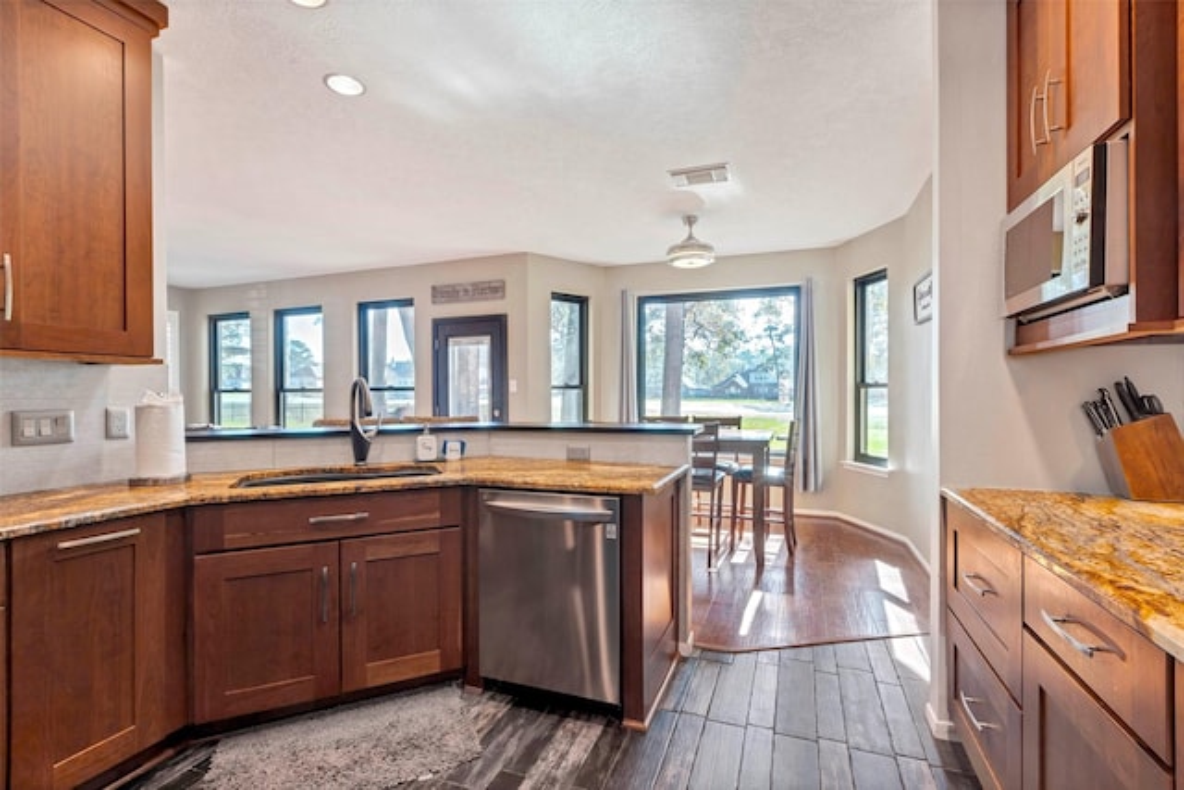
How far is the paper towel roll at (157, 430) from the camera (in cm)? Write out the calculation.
Opposite edges: (160, 392), (160, 481)
Actual size ≈ 32.6 cm
Size in the image = 481 - 392 = 89 px
Focal length ≈ 550 px
Distance = focal length × actual size / size in the image = 550 × 32.6 / 89 = 201.5 cm
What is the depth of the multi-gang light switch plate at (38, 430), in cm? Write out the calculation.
Opposite edges: (10, 428), (74, 426)
Actual size ≈ 21.7 cm
Size in the image = √((74 - 10)² + (428 - 426)²) = 64 px
Distance = focal length × actual size / size in the image = 550 × 21.7 / 64 = 186.5 cm
